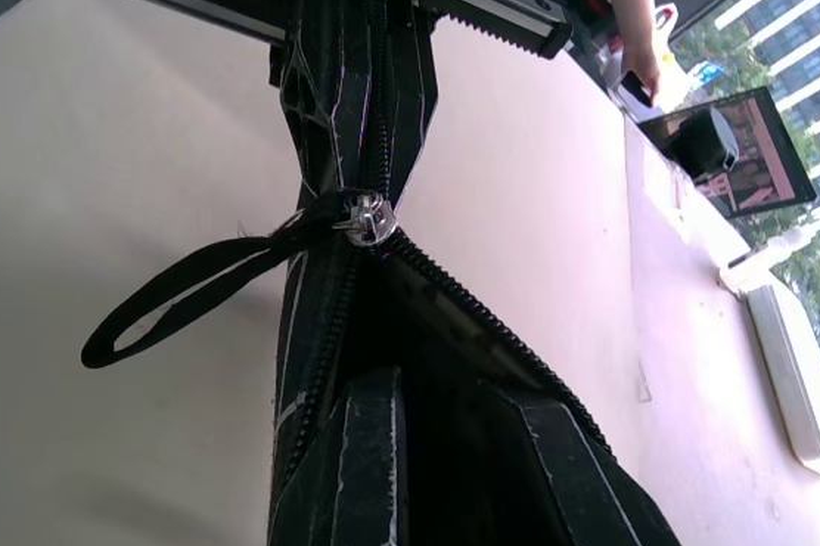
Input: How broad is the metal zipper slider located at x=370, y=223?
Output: Around 1.0 cm across.
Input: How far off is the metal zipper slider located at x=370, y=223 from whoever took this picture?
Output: It's 10.6 cm away.
